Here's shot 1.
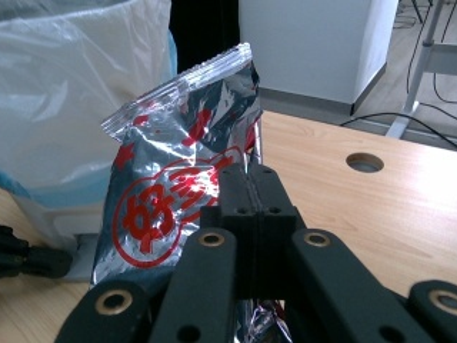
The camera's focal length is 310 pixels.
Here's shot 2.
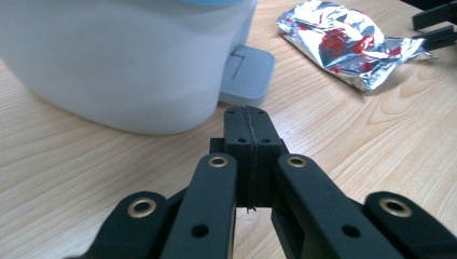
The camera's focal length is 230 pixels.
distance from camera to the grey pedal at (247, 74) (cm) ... 20
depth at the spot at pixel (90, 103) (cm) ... 15
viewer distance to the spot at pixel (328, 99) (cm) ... 23
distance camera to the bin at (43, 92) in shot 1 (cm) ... 21
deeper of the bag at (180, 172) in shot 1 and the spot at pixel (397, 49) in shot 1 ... spot at pixel (397, 49) in shot 1
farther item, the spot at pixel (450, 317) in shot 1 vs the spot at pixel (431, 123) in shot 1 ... spot at pixel (431, 123) in shot 1
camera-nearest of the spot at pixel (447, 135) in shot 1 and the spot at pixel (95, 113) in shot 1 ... spot at pixel (95, 113) in shot 1
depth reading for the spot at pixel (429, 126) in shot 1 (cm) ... 165
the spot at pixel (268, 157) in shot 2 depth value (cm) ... 8
